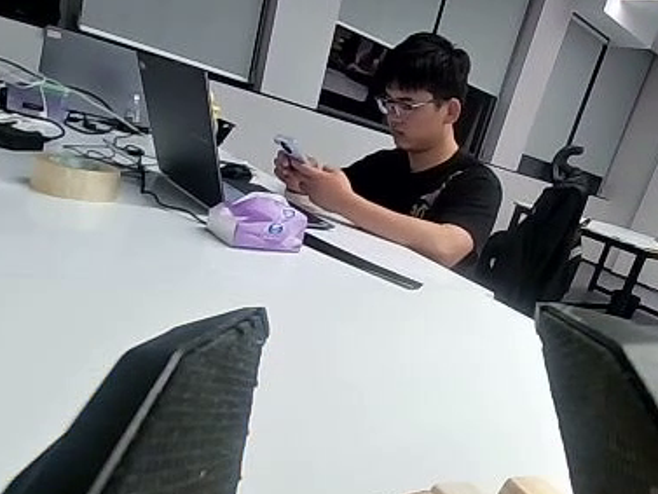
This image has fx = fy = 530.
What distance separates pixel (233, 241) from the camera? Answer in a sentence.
The z-distance from the camera to pixel (233, 241) is 0.784 m.
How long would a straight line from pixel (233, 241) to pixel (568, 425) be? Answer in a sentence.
In the real scene, pixel (233, 241) and pixel (568, 425) are separated by 0.725 m, point to point.
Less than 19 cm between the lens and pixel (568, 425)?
yep
